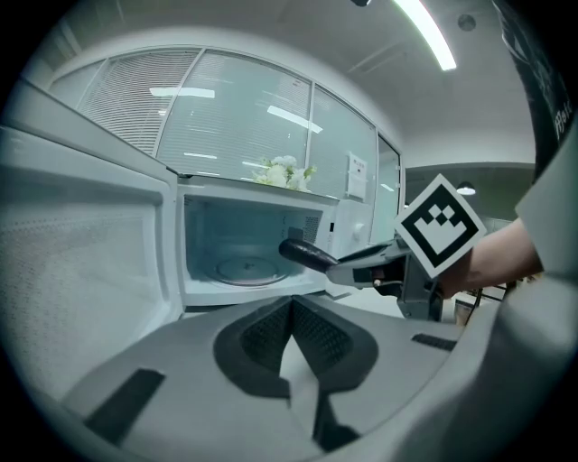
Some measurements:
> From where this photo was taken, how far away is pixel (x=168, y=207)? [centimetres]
About 15.1 cm.
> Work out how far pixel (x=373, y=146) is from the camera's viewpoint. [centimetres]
About 143.0 cm.
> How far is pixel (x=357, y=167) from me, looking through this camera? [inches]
About 51.6 in.
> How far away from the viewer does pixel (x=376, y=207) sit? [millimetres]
About 1609 mm.
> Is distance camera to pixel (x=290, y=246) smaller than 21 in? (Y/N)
Y.
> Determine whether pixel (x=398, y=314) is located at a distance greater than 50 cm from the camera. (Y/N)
N.
